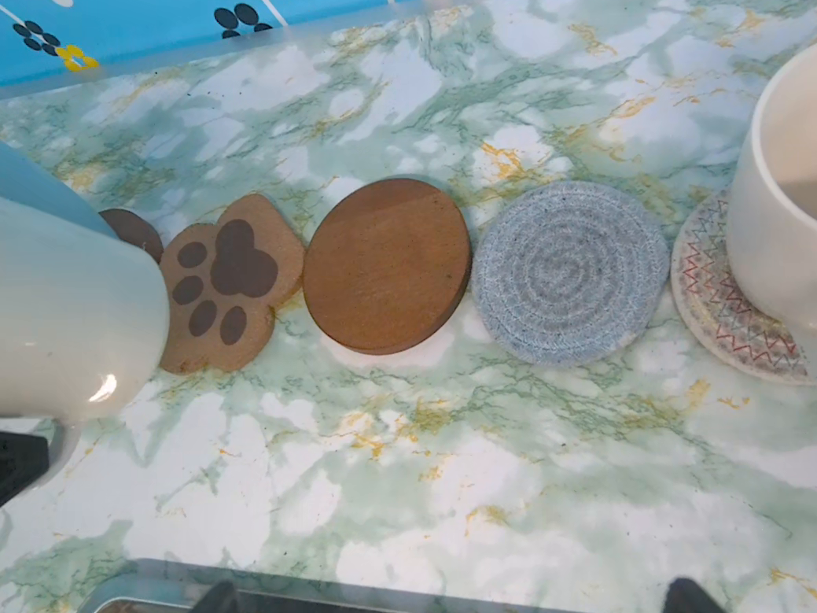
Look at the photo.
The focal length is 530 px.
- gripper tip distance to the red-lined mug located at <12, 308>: 188mm
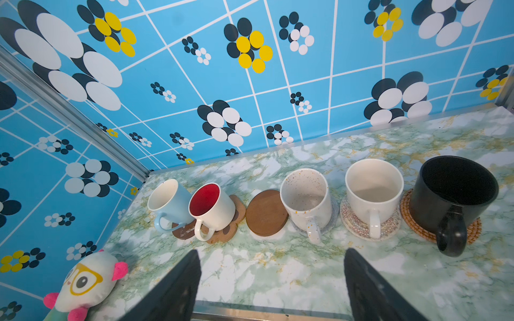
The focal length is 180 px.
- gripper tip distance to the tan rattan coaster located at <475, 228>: 398mm
